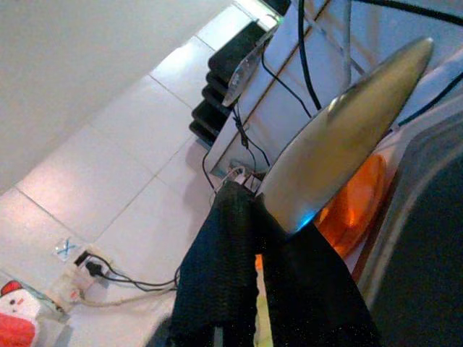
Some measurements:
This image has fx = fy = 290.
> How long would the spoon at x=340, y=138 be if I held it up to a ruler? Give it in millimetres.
55 mm
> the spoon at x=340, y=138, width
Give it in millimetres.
15 mm
